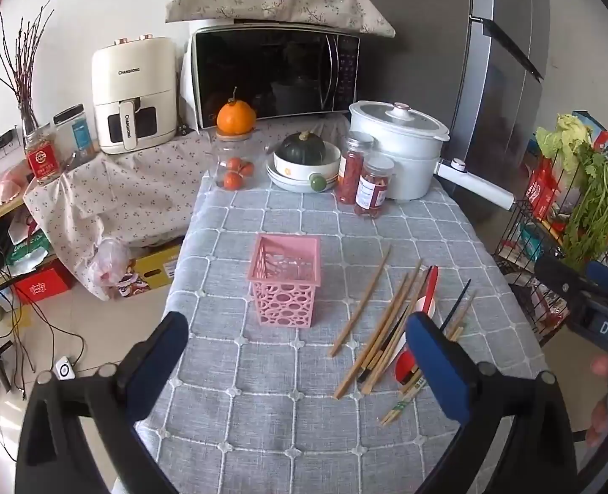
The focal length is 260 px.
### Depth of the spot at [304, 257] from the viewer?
13.2 in

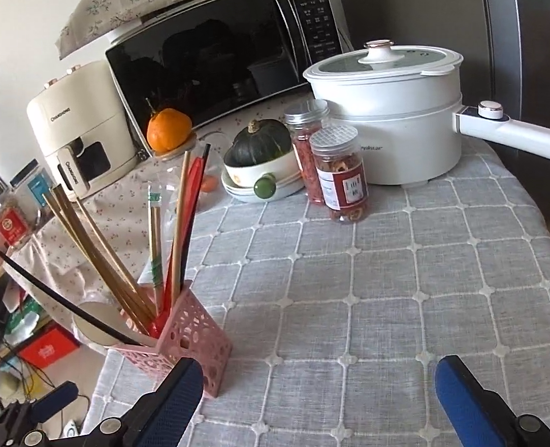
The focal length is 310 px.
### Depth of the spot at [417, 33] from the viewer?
22.3 in

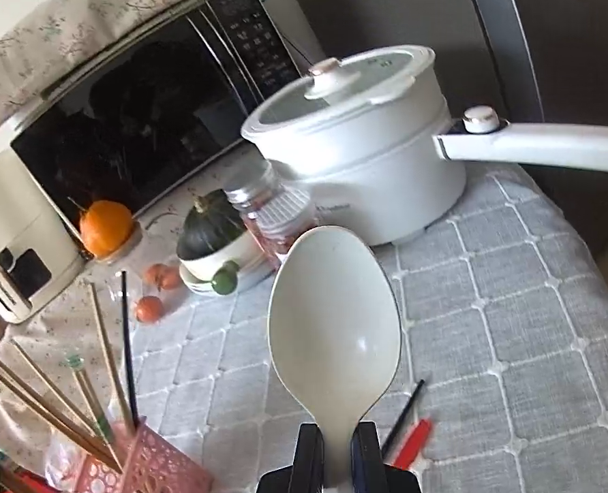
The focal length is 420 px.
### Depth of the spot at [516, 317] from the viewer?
12.7 in

